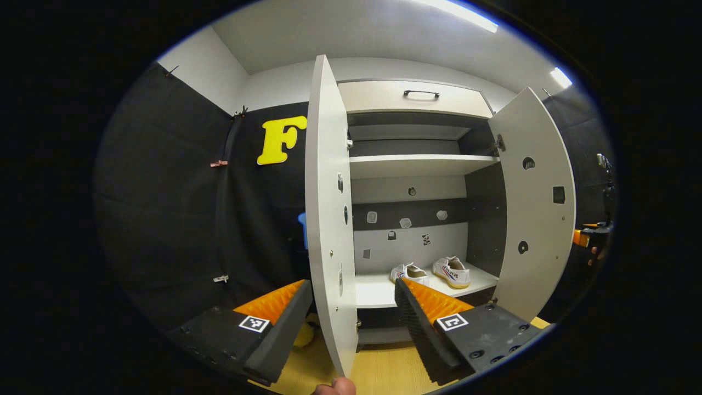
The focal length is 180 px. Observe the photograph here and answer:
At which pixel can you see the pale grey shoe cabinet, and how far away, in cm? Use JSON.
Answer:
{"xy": [417, 164], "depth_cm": 50.5}

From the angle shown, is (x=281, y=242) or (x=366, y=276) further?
(x=281, y=242)

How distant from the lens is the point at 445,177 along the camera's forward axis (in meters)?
0.668

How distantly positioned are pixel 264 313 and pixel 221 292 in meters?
0.973

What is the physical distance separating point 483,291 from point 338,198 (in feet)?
2.136

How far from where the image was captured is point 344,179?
33.3 cm

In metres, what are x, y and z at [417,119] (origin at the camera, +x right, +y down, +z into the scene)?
(0.218, -0.299, 0.493)

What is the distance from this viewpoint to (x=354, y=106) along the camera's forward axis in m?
0.449

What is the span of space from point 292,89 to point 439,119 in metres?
0.993

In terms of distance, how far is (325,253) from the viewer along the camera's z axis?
0.179 meters

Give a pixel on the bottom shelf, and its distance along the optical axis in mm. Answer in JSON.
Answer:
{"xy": [375, 291], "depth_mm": 490}

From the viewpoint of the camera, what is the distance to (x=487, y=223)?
0.489 m

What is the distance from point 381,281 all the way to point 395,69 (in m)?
1.432

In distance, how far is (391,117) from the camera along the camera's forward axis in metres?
0.481

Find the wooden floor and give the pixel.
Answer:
[384,367]

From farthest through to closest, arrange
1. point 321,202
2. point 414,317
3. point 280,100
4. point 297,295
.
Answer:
point 280,100
point 321,202
point 297,295
point 414,317

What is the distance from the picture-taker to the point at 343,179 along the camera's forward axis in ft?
1.063

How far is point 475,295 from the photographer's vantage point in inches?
17.02

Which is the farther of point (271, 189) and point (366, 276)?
point (271, 189)

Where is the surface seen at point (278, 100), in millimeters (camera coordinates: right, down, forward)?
(-477, -752, 916)
